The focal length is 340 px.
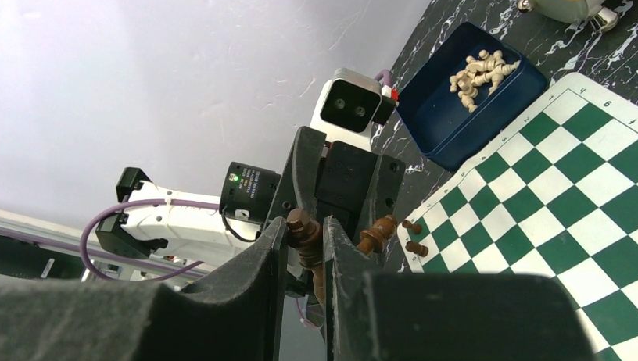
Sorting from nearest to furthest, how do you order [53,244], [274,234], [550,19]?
[274,234]
[550,19]
[53,244]

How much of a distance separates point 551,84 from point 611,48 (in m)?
0.067

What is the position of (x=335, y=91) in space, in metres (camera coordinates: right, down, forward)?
(0.013, -0.070, 0.267)

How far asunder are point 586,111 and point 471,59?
216 mm

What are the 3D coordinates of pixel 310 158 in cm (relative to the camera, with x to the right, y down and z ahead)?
(-0.6, -1.6, 25.0)

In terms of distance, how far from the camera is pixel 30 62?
64.9cm

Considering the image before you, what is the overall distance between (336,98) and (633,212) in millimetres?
306

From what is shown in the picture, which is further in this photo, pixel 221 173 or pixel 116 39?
pixel 221 173

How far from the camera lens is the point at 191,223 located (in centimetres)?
40.6

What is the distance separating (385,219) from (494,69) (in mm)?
430

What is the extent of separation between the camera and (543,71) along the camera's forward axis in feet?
1.502

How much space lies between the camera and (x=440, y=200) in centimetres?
52.3

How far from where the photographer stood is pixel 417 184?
58.0 cm

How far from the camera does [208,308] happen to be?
41 mm

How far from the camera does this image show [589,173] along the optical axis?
0.361m

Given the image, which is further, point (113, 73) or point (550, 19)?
point (113, 73)

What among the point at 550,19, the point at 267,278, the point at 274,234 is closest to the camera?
the point at 267,278

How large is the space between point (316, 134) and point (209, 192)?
646mm

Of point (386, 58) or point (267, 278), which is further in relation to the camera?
point (386, 58)

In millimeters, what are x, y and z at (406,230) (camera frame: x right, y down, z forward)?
(145, 83, 557)

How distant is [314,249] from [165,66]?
70.8 centimetres

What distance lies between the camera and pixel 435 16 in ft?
2.400

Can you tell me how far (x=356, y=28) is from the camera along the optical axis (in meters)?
0.792
